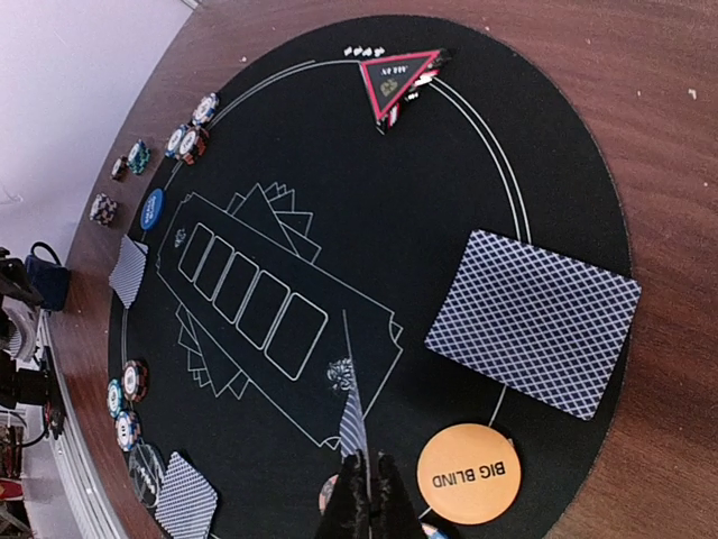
Q1. How big is the depth gap between the surface at column 154, row 288 and the surface at column 183, row 377, in millimeters?
A1. 58 millimeters

Q2. Is the surface at column 61, row 136 further back in the scene than the surface at column 625, row 281? Answer yes or no.
A2. Yes

Q3. i need the depth for the surface at column 485, row 213
In millimeters, please.
A3. 181 millimeters

Q4. Who's closer to the camera, the surface at column 193, row 515 or the surface at column 515, row 171?
A4. The surface at column 515, row 171

Q5. Could you work out the distance between the surface at column 515, row 171 and the surface at column 625, row 281, in millimeters?
A5. 77 millimeters

